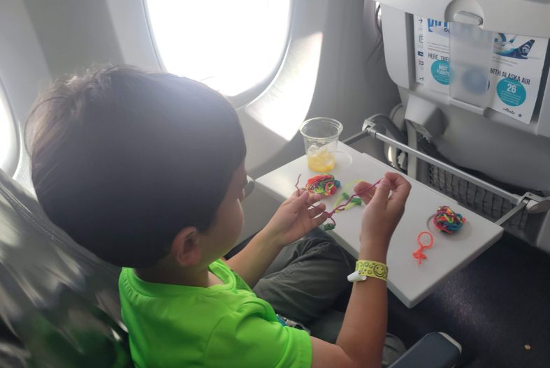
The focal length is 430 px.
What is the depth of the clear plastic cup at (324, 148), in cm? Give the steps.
Opposite edges: (321, 117), (321, 173)
Real span ≈ 14.6 cm
Apparent span = 173 - 117 = 56 px
Distance from the camera = focal length · real span / apparent span = 430 · 14.6 / 56 = 112.1 cm
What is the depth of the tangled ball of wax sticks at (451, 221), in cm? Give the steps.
Opposite edges: (435, 212), (461, 228)
Real span ≈ 6.1 cm
Apparent span = √((461 - 435)² + (228 - 212)²) = 31 px
Distance from the camera = focal length · real span / apparent span = 430 · 6.1 / 31 = 84.6 cm
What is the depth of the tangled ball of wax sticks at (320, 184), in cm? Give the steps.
Opposite edges: (304, 185), (340, 185)
Real span ≈ 8.2 cm
Apparent span = 340 - 304 = 36 px
Distance from the camera = focal length · real span / apparent span = 430 · 8.2 / 36 = 97.9 cm
